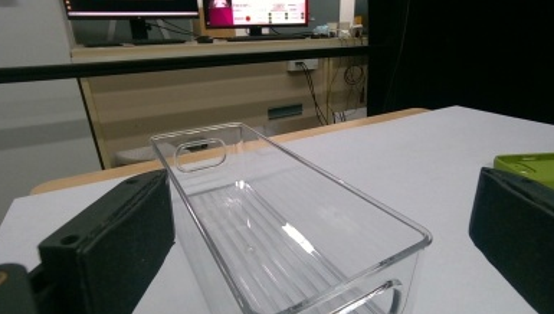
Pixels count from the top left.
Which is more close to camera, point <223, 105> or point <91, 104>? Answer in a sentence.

From the camera's viewpoint, the closer of point <223, 105> and point <91, 104> is point <91, 104>.

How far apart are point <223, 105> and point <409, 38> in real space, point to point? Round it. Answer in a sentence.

The distance of point <223, 105> from point <409, 38> is about 3ft.

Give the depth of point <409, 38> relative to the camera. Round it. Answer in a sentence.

The camera sees point <409, 38> at a depth of 5ft.

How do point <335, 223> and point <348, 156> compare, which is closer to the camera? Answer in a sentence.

Looking at point <335, 223> and point <348, 156>, what sits nearer the lens is point <335, 223>.

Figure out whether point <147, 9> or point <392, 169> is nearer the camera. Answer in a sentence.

Point <392, 169> and point <147, 9> differ in depth, and the closer of them is point <392, 169>.

